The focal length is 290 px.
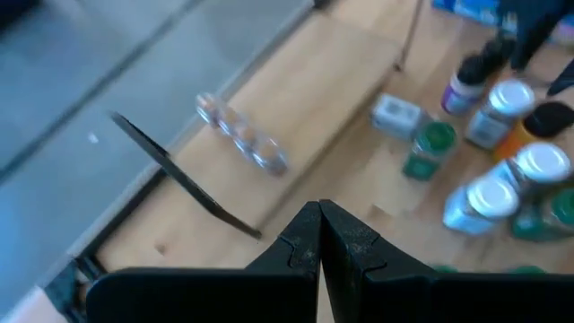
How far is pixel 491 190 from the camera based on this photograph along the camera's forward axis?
327mm

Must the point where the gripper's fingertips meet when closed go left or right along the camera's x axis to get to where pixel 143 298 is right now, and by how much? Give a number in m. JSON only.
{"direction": "left", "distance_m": 0.028}

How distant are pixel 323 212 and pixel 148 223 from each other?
0.484 metres

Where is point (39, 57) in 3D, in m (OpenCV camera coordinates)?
(-1.867, -0.795, 2.155)

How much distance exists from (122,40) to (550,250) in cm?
250.7

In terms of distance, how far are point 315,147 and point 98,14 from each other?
2.636 metres

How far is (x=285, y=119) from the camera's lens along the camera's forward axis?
484mm

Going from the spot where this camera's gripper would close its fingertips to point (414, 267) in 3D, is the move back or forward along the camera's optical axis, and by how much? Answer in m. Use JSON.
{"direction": "back", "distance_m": 0.051}

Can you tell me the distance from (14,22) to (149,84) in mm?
1628

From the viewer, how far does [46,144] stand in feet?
5.874

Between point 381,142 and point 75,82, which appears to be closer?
point 381,142

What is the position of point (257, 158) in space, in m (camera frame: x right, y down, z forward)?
(-0.043, -0.008, 0.405)

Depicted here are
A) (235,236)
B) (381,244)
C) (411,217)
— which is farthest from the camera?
(235,236)

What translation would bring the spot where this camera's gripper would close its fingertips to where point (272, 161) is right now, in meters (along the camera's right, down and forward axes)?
(-0.033, -0.022, 0.287)

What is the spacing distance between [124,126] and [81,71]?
85.08 inches

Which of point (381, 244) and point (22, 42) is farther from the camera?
point (22, 42)

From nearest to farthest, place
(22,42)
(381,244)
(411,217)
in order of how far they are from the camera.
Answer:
(381,244) < (411,217) < (22,42)

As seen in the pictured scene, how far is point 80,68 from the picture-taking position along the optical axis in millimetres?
2030

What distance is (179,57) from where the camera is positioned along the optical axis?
6.229 ft

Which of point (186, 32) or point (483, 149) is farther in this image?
point (186, 32)

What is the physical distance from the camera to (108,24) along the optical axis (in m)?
2.186

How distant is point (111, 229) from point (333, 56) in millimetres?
491

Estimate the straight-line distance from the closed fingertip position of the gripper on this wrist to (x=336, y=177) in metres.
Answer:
0.374

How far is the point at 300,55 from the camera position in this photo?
535 millimetres

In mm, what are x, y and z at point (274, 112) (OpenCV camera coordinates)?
(-24, -87, 493)

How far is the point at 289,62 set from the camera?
0.532 meters

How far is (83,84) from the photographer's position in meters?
1.951
